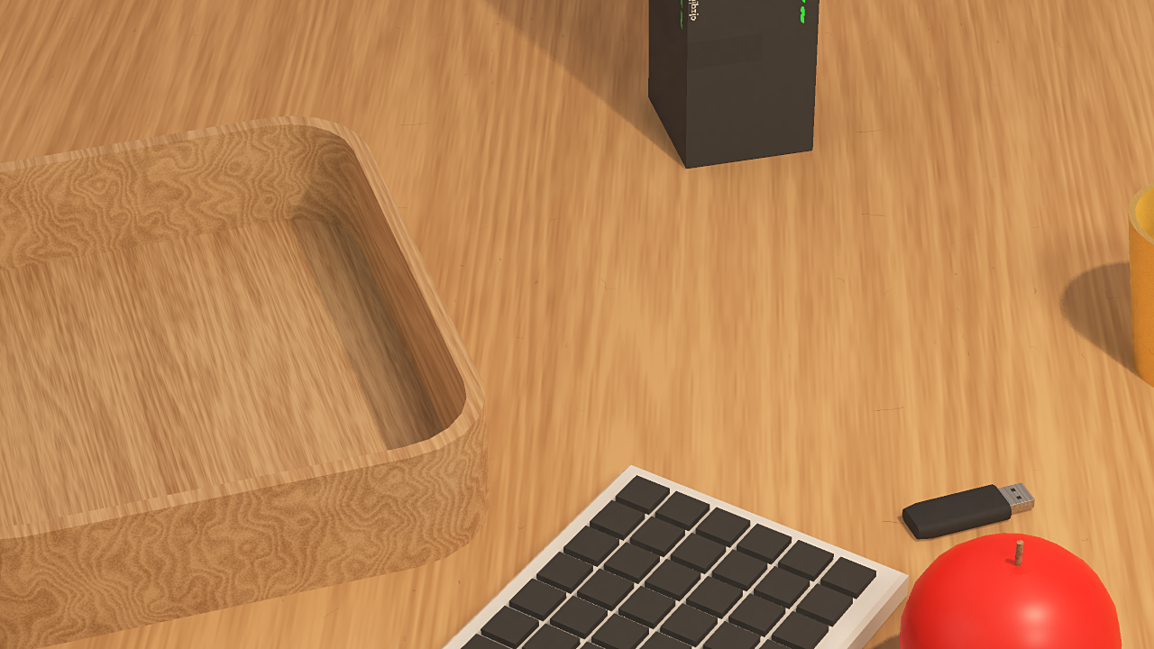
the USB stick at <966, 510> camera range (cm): 111
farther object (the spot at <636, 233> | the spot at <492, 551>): spot at <636, 233>
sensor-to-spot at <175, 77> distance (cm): 142
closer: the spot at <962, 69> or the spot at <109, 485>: spot at <109, 485>
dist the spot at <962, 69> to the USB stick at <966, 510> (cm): 37
